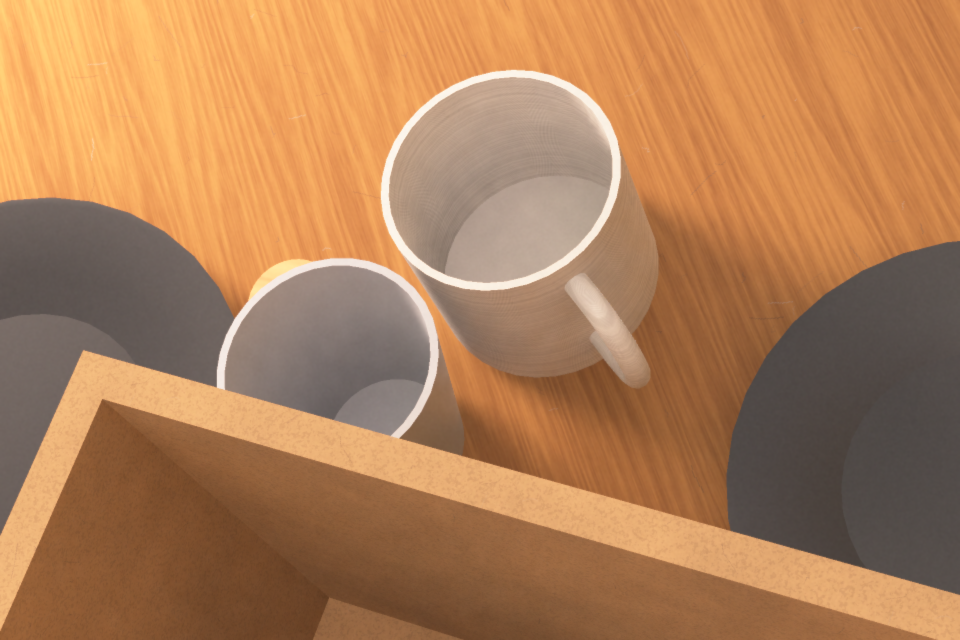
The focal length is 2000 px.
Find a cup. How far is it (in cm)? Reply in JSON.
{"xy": [345, 352], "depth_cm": 79.0}
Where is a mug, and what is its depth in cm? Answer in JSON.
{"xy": [517, 214], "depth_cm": 82.7}
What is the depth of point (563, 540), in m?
0.547
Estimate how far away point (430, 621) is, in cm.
74.9
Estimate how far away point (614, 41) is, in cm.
85.3
